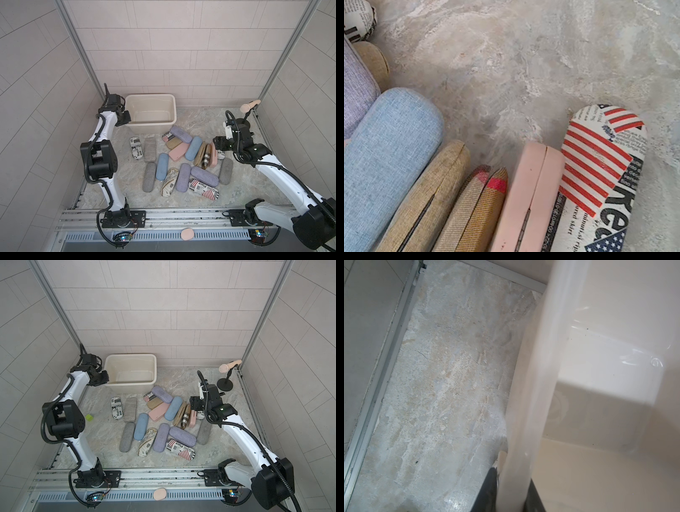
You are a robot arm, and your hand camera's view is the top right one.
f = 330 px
- Estimate the camera's range to the smooth pink case near 517,242.
- 8.4 inches
- Which object, the surface at 418,170 or the surface at 389,37, has more distance to the camera?
- the surface at 389,37
- Say which is nearer to the lens: the surface at 653,33 or the flag-and-newsprint case near 591,217.
- the flag-and-newsprint case near 591,217
- How far is the tan woven case near 410,237 from me, looking through this camera?
- 9.1 inches
- Check whether the distance from the camera to the surface at 678,201 is below 30 inches.
- yes
